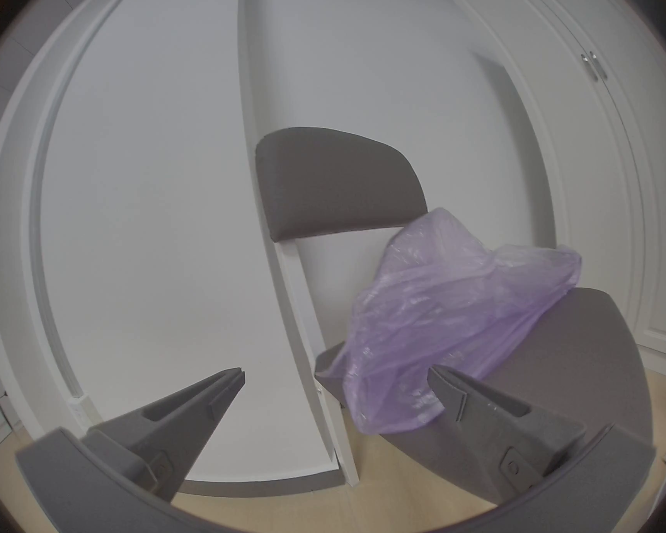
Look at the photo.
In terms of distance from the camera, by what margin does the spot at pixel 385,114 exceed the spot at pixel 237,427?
31cm
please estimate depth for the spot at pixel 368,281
62cm
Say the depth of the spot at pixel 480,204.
70cm
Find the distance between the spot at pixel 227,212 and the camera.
28cm
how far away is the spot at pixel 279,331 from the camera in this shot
31cm
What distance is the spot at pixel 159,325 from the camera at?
27cm
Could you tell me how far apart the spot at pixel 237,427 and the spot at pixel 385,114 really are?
98cm
